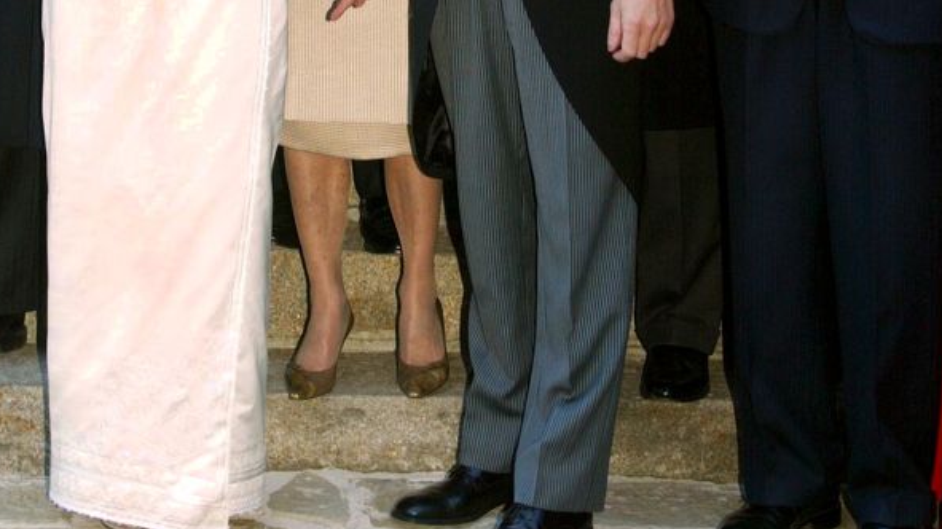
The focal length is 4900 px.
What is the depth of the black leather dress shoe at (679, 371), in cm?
1022.7
